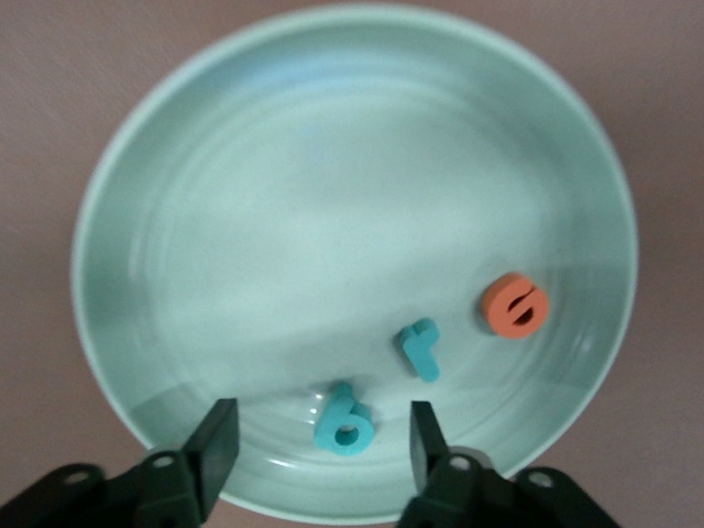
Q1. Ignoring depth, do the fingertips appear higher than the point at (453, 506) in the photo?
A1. Yes.

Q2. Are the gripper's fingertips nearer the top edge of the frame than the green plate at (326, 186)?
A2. No.

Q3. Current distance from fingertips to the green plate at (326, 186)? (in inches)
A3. 3.5 in, roughly.

